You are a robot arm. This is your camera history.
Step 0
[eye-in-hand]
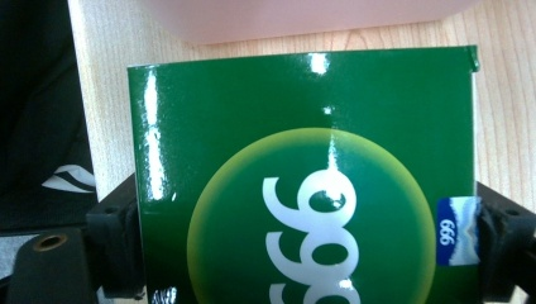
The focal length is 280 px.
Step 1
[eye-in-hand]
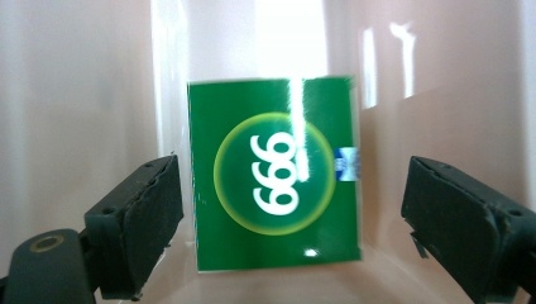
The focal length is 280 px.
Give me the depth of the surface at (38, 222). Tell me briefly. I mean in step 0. 10.5 inches.
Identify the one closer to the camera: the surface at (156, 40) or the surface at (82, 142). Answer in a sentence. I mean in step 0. The closer one is the surface at (156, 40).
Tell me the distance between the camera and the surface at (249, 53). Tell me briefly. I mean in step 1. Roughly 7.9 inches from the viewpoint.
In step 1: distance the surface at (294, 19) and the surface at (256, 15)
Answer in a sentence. The distance is about 1.1 inches.
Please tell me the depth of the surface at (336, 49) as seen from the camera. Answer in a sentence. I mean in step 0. The surface at (336, 49) sits about 5.4 inches away.
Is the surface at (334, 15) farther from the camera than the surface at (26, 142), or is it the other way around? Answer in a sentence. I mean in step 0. The surface at (26, 142) is farther.
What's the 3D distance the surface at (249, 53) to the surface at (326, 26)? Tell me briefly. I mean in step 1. Approximately 2.4 inches.
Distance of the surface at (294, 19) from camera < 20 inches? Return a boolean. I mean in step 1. true
